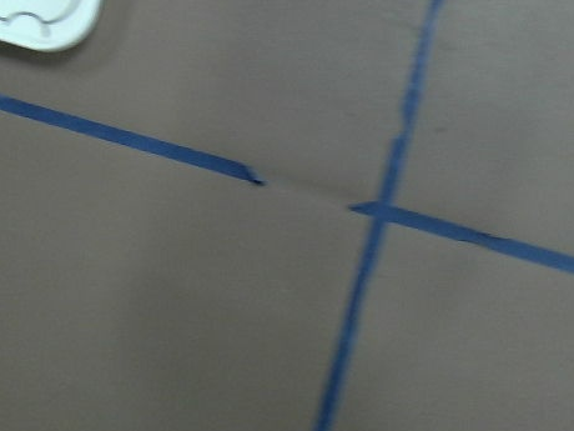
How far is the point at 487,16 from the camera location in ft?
1.167

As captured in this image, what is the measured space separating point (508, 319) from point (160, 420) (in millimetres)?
222

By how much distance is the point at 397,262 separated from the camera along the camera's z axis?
0.354 meters

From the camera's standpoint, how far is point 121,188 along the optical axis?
0.367 metres

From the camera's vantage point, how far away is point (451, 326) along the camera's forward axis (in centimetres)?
35.0

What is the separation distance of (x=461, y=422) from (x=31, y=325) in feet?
0.902

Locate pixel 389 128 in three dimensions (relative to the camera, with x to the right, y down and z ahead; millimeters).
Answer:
(63, -54, 357)

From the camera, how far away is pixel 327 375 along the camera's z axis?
1.161 ft

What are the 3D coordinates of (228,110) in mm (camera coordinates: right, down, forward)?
(-37, -66, 364)

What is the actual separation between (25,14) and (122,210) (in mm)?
147

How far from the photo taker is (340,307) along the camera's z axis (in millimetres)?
355

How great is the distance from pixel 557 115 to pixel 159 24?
0.252 meters

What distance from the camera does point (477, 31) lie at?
356mm

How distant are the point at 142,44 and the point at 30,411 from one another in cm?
24.9

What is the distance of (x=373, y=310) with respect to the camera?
0.354 meters

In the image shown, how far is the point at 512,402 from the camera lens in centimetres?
34.6

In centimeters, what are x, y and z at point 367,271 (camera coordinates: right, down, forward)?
(4.9, 3.4, 35.5)

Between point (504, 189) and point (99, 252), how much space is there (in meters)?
0.254
